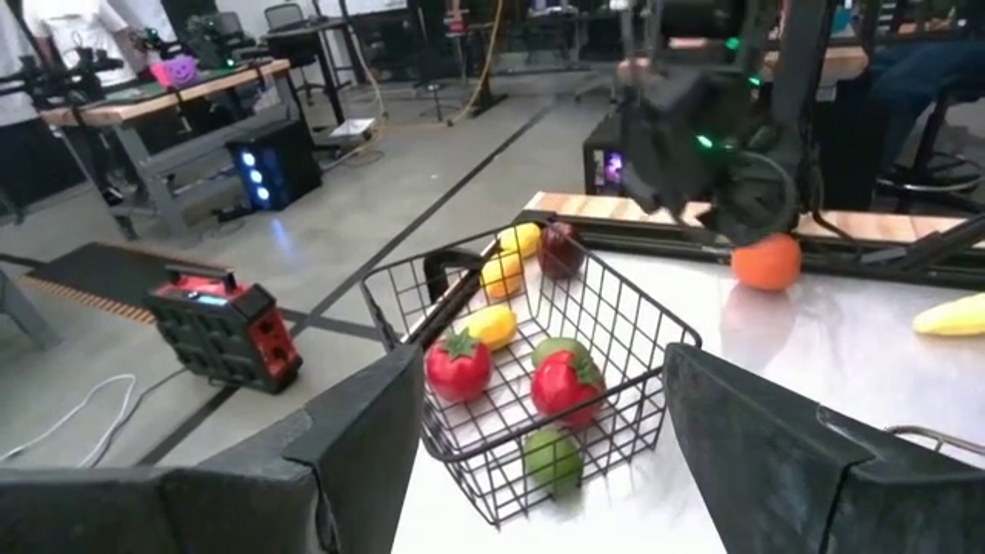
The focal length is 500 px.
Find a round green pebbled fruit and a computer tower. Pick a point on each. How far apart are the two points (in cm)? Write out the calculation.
Round green pebbled fruit: at (551, 460), depth ≈ 39.8 cm
Computer tower: at (271, 153), depth ≈ 329.6 cm
Offset in the image plane ≈ 183.9 cm
Depth offset = 329.6 - 39.8 = 289.8 cm
Straight-line distance = sqrt(offset in the image plane^2 + depth offset^2) = sqrt(183.9^2 + 289.8^2) = 343.2 cm
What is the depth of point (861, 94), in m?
1.545
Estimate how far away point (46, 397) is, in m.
2.054
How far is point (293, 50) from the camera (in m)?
3.698
